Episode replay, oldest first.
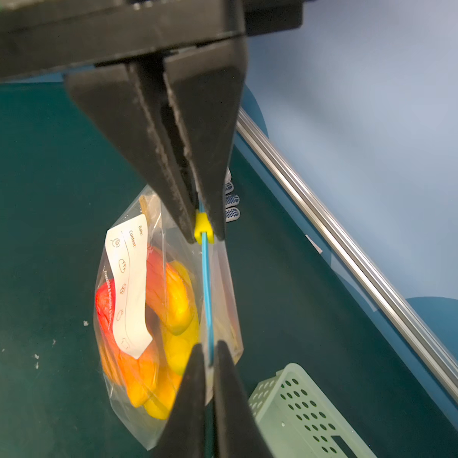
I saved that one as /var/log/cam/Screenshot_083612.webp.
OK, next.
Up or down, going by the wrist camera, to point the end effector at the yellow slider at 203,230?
Up
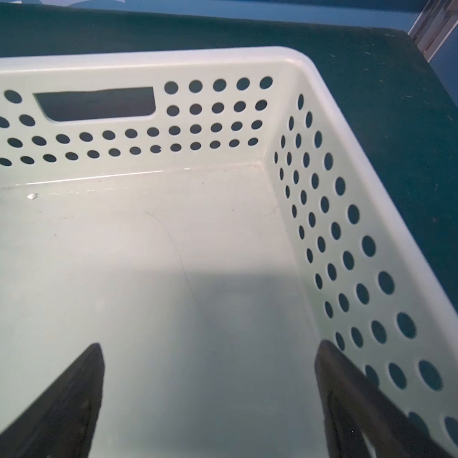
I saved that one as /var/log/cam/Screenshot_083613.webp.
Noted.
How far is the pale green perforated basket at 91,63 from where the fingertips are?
About 15.1 cm
